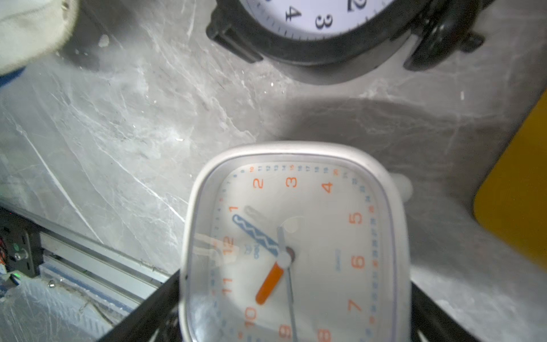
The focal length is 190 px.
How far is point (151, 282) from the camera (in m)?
0.202
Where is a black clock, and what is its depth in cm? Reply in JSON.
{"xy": [325, 40], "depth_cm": 7.8}
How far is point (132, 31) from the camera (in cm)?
15.0
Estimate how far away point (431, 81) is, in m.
0.098
